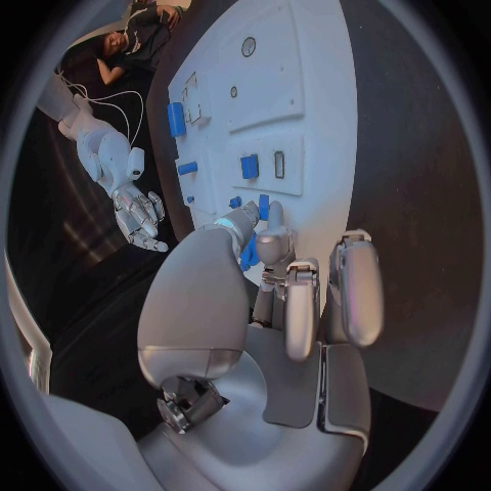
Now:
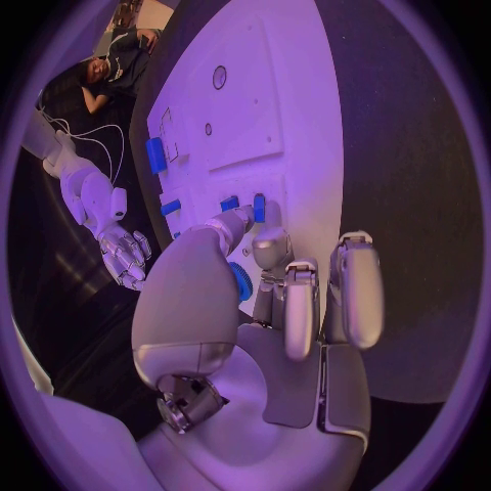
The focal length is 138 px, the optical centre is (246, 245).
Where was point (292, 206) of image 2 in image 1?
[309, 166]
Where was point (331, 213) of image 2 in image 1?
[346, 175]
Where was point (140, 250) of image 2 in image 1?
[154, 210]
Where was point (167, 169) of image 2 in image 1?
[185, 133]
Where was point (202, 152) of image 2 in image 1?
[224, 115]
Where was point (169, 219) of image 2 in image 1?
[183, 183]
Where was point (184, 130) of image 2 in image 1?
[208, 94]
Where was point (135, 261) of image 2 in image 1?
[149, 218]
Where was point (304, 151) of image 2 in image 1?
[323, 116]
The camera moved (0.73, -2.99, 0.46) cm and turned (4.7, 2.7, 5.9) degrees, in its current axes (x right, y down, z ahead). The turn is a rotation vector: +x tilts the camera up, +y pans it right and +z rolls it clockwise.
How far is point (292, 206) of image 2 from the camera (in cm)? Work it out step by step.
In image 1: (309, 166)
Lens distortion: too large to triangulate
Estimated depth ≈ 12.6 cm
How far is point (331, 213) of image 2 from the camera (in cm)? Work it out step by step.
In image 1: (346, 175)
Lens distortion: too large to triangulate
Estimated depth ≈ 10.5 cm
